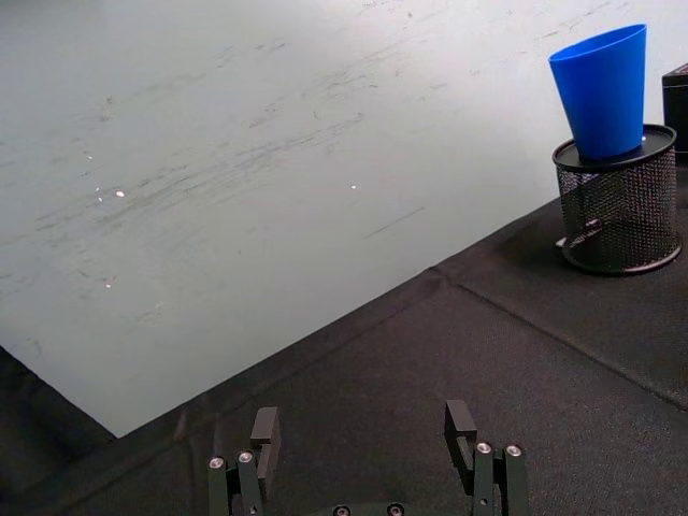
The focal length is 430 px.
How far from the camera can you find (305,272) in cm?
71.4

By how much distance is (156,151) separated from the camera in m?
0.589

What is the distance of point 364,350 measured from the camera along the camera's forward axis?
383 mm

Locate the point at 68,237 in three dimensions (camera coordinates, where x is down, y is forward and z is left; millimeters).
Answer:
(-20, 589, 389)

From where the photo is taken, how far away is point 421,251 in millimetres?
772

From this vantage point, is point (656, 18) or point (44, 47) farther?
point (656, 18)

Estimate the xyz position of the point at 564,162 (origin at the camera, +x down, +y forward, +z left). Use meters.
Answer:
(-0.075, 0.354, -0.185)

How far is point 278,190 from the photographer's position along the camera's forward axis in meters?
0.658

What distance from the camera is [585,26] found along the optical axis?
732 millimetres

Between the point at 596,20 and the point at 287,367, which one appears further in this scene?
the point at 596,20

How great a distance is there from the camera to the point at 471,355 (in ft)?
1.076

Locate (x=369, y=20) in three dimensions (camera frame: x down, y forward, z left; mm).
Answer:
(-340, 622, -35)

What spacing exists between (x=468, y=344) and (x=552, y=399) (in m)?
0.082

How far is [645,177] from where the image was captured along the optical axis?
0.997ft

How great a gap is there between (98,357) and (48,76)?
0.404 metres

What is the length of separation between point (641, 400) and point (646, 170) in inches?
6.38

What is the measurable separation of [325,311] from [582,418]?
1.740 feet

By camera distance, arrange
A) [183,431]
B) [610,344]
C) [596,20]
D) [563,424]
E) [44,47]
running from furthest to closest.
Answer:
[596,20]
[44,47]
[183,431]
[610,344]
[563,424]

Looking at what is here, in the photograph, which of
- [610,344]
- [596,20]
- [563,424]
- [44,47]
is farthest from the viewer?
[596,20]

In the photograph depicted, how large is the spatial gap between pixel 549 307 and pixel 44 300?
654 millimetres

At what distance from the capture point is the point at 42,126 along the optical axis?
1.775 feet

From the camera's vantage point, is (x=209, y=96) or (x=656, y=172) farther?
(x=209, y=96)

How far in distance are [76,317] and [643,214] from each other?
2.323 feet
